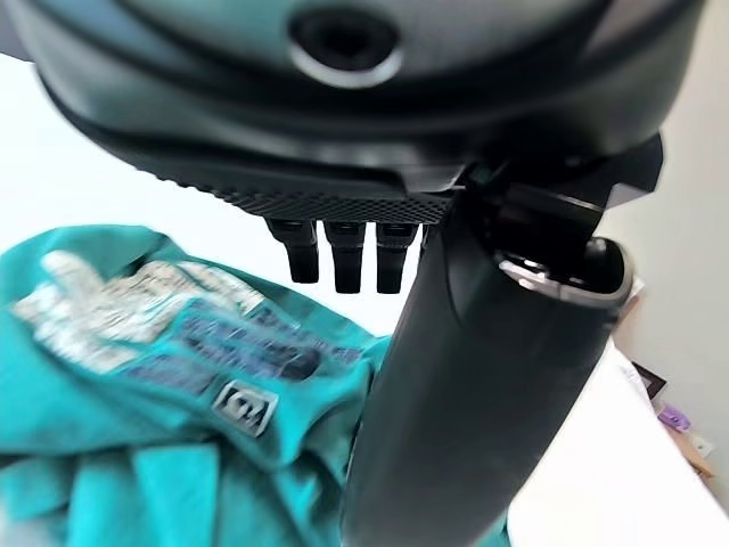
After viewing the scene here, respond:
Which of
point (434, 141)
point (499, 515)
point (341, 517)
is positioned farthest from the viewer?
point (341, 517)

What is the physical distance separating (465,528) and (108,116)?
0.11 metres

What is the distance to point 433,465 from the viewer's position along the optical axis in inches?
3.16

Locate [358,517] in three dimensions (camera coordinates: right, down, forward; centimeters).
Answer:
(-0.7, 6.9, 10.3)

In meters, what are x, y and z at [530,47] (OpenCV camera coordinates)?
(0.020, -0.032, 0.046)

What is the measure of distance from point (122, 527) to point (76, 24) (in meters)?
0.16

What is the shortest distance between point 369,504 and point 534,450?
0.162ft

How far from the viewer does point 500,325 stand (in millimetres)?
61

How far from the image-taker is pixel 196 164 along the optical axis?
0.06 m

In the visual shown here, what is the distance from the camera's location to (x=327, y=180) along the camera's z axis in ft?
0.21

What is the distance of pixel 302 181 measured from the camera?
66mm

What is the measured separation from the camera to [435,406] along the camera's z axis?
0.236 feet

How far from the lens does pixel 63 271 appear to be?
18.2 centimetres

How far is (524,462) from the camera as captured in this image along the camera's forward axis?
76 mm

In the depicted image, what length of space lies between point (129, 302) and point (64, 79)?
0.17m

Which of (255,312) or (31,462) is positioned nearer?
(31,462)

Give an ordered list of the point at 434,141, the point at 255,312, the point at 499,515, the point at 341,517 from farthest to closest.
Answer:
the point at 255,312, the point at 341,517, the point at 499,515, the point at 434,141

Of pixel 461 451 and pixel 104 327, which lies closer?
pixel 461 451

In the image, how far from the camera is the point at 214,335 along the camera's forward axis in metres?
0.17

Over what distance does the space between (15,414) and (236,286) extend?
4.99 inches

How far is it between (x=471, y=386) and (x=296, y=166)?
5.3 cm

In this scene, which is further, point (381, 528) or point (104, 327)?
point (104, 327)

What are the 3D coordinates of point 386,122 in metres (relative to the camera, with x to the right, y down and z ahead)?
(0.001, -0.025, 0.054)
